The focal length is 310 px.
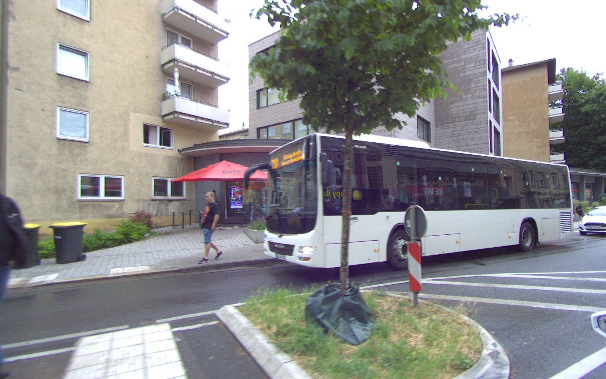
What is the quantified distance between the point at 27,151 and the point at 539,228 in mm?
19802

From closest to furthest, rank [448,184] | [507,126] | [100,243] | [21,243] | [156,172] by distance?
[21,243] → [100,243] → [448,184] → [156,172] → [507,126]

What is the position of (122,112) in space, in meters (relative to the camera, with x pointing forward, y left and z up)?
(15.66, 9.23, 3.82)

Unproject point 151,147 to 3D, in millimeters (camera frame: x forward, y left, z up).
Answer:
(16781, 8307, 2267)

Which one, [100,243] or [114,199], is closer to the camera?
[100,243]

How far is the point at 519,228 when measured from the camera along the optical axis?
32.8 ft

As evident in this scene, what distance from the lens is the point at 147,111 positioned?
16672 millimetres

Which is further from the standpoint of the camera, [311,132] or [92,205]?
[92,205]

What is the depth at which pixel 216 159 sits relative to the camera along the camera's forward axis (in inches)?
680

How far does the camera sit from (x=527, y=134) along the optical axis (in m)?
39.3

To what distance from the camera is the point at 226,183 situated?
18.0 metres

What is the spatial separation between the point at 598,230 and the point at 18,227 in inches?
897

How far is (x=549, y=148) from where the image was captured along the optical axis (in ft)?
153

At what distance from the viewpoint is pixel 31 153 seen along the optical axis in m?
12.8

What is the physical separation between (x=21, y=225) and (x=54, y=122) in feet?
44.5

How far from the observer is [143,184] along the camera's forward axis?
16.4m

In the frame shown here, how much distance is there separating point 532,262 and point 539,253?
189cm

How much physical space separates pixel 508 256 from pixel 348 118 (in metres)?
8.56

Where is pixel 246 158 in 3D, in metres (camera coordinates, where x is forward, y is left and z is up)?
(17.15, 3.22, 1.77)

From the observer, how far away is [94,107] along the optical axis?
14.7m

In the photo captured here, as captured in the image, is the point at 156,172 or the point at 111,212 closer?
the point at 111,212

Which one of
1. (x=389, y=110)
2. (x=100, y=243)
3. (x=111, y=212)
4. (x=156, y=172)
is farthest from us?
(x=156, y=172)

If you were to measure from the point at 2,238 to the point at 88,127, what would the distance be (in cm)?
1413
